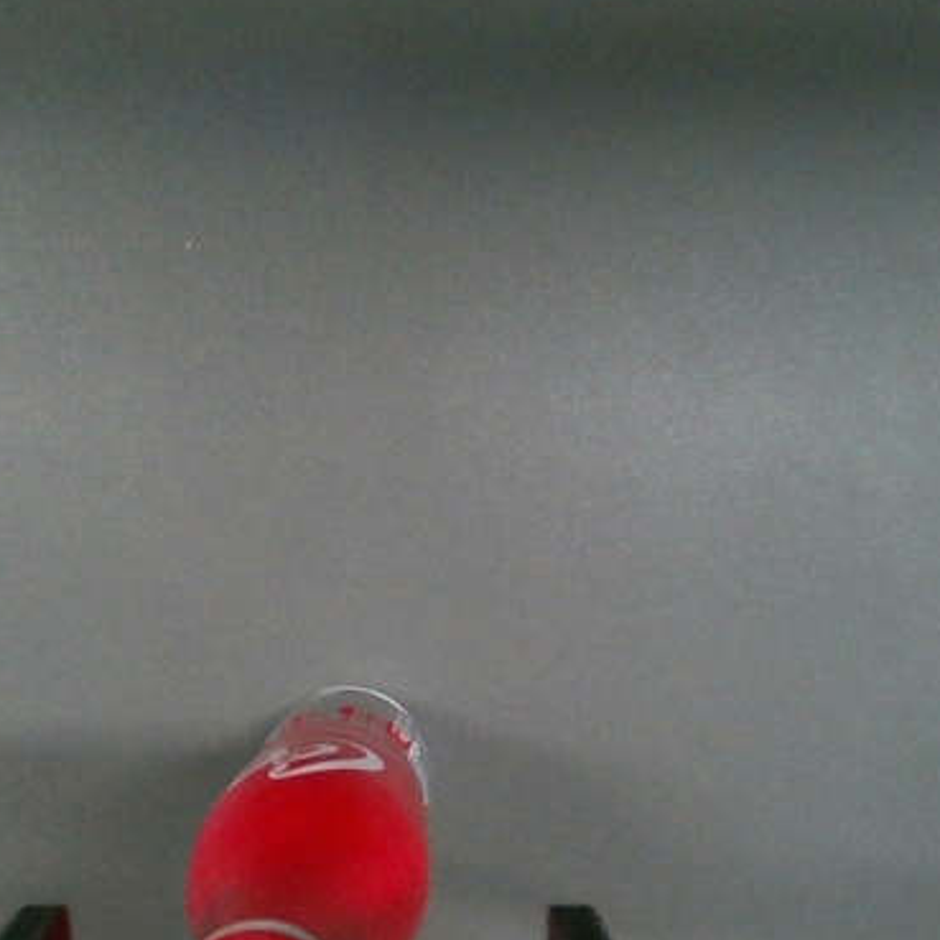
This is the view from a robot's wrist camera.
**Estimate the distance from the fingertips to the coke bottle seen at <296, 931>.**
0.4 in

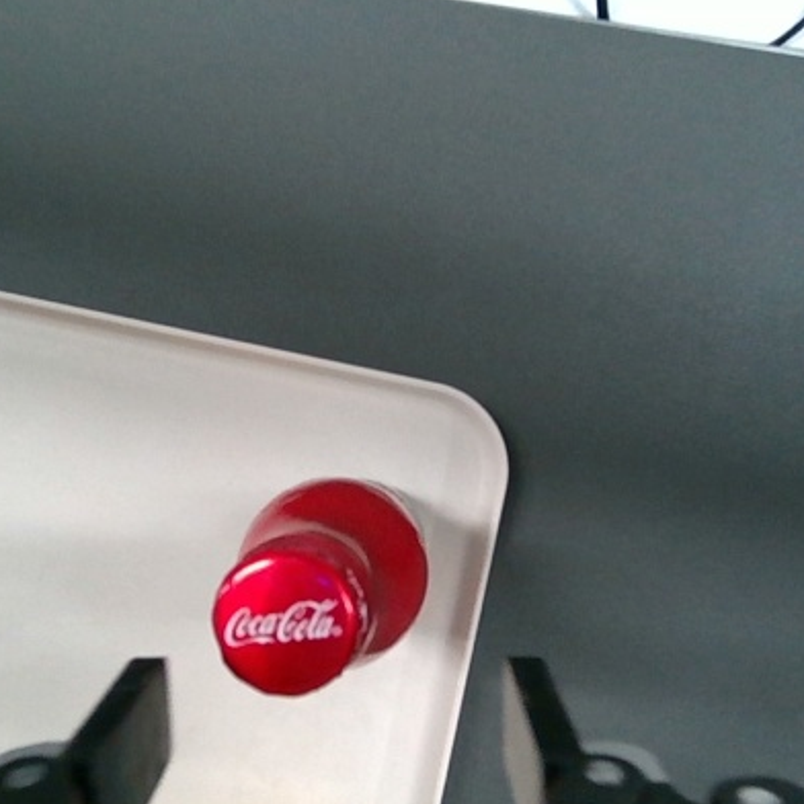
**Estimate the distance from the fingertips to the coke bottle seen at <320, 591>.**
1.1 in

